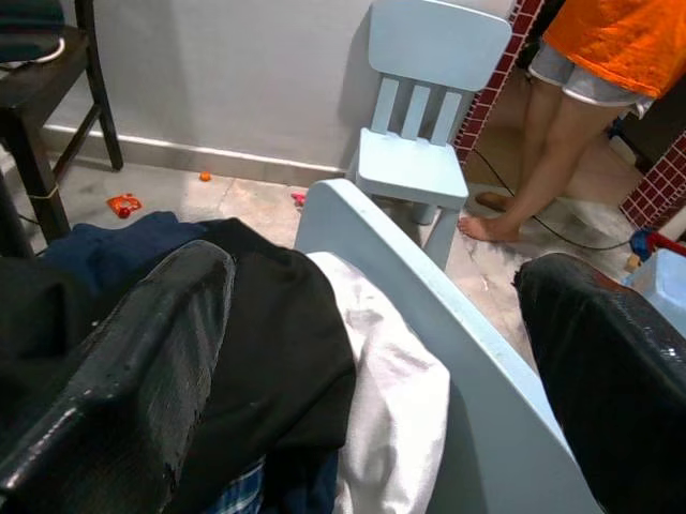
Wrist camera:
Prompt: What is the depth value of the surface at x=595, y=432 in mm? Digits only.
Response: 74

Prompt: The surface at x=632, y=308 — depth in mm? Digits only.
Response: 71

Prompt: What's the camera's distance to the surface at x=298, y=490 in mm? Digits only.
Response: 248

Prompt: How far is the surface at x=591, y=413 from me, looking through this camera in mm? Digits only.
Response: 75

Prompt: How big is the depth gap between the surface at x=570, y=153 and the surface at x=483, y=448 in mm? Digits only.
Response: 890

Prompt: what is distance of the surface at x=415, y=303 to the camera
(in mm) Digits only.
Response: 353

